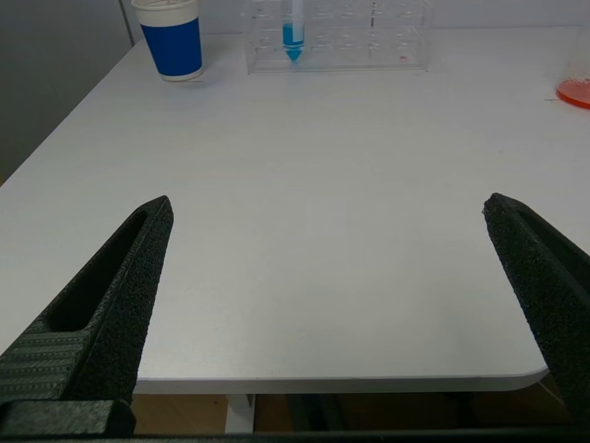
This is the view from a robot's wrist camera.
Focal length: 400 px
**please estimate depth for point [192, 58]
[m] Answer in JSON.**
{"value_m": 0.509}

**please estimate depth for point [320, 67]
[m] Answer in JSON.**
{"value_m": 0.532}

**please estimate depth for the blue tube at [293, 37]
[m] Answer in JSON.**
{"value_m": 0.511}

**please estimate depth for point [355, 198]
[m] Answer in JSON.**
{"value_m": 0.327}

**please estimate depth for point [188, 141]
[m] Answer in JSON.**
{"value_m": 0.403}

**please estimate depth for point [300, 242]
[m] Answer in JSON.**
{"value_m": 0.292}

